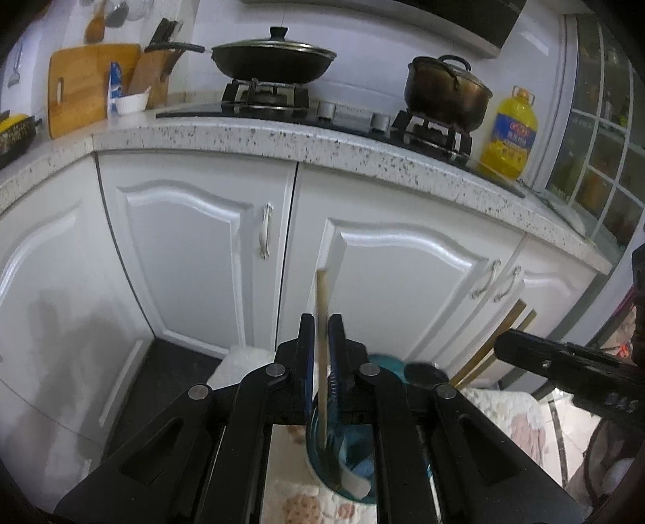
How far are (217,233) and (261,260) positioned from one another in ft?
0.316

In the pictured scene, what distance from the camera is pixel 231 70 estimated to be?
424 millimetres

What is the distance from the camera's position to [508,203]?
307mm

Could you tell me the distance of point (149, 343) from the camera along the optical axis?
2.259 feet

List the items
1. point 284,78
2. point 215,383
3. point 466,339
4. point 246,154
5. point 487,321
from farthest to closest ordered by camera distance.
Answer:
point 466,339 → point 487,321 → point 284,78 → point 246,154 → point 215,383

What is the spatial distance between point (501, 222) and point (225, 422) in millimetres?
470

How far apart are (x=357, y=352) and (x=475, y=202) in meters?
0.341

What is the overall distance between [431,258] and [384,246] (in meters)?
0.095

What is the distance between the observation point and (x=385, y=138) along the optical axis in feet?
1.188

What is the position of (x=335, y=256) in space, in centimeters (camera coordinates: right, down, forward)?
(2.9, -1.3, 43.7)

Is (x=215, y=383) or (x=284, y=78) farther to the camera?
(x=284, y=78)

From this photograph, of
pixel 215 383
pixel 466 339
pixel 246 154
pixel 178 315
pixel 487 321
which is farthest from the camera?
pixel 178 315

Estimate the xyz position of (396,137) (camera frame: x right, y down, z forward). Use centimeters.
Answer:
(14.2, -23.2, 40.1)

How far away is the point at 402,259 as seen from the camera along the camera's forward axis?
0.427m

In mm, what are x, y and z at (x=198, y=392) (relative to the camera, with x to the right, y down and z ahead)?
(-38, 41, 64)

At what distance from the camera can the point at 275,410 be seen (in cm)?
6.6

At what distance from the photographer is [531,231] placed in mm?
328

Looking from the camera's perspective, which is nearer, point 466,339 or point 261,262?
point 261,262

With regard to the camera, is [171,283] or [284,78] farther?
[171,283]

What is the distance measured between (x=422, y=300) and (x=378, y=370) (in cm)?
45.2

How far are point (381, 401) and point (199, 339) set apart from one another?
2.493 feet

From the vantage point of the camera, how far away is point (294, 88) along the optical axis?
542 millimetres

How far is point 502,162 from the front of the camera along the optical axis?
2.119 ft
